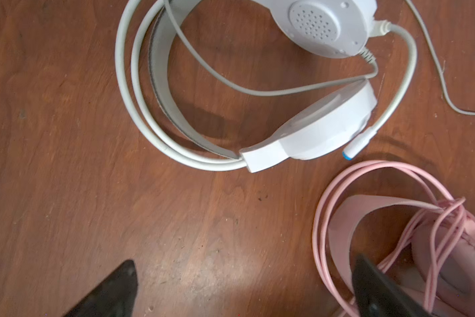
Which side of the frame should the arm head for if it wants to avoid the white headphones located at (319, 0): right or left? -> Left.
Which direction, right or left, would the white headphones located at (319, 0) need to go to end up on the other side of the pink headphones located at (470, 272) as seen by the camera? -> Right.
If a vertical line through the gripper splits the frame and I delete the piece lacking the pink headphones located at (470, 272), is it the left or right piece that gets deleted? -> Left.
